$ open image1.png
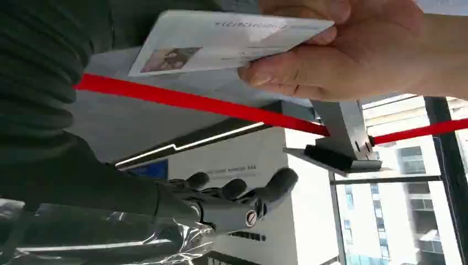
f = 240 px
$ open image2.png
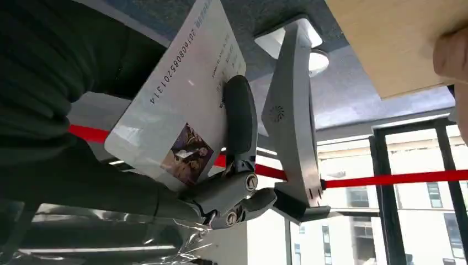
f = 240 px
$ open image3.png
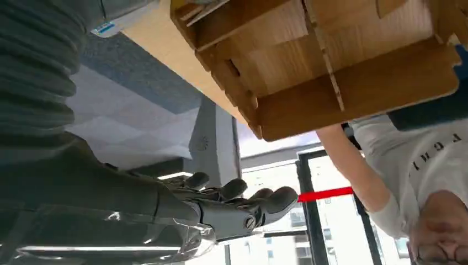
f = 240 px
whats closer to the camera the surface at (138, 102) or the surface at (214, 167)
The surface at (214, 167)
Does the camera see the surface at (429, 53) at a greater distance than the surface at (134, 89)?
No
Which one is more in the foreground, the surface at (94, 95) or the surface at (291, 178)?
The surface at (94, 95)
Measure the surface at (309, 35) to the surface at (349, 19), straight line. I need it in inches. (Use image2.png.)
~48 inches
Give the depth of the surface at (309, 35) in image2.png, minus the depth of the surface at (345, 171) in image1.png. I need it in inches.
20 inches
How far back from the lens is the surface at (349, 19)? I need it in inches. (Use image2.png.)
~11 inches
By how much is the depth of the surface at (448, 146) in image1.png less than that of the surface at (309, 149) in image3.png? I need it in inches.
43 inches
